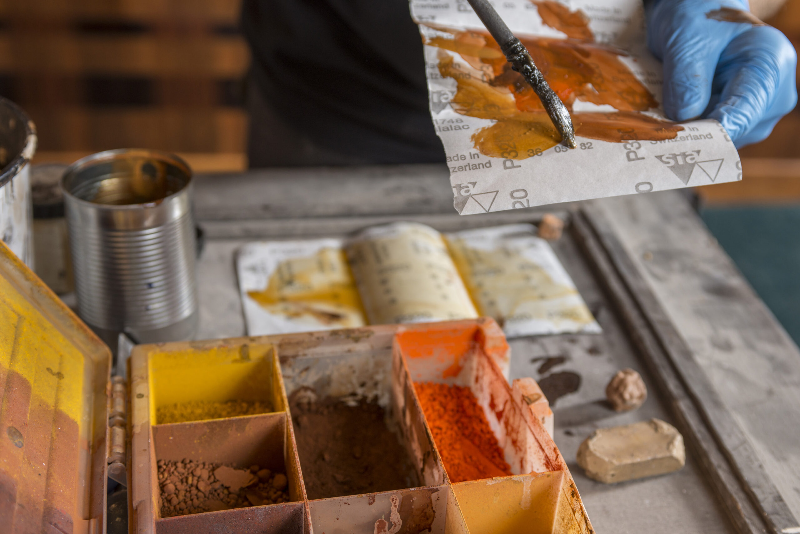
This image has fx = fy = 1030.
In real life, the empty tin can located at column 133, row 243 is about 4 inches long.
The camera is separated from the brown pigment powder located at column 212, row 491 by 19 inches.
